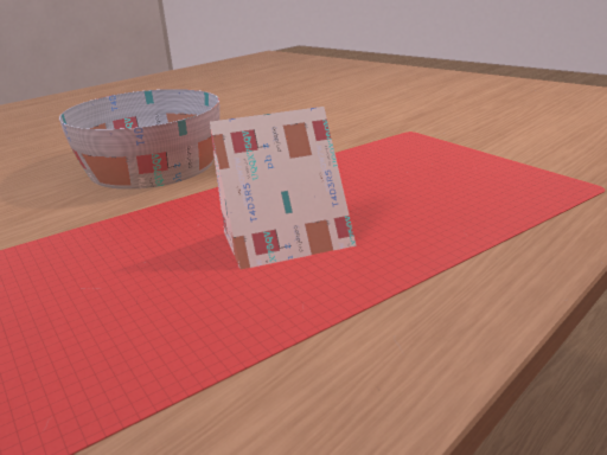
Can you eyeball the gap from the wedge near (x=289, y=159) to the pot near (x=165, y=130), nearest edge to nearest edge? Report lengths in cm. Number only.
13.6
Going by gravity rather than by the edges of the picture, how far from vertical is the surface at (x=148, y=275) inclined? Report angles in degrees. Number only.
90
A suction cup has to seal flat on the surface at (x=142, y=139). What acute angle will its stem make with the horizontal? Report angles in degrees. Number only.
6
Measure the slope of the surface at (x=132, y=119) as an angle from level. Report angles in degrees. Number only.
78
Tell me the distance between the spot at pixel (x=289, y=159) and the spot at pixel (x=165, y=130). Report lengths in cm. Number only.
18.2
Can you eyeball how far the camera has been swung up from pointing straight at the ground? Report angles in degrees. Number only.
63
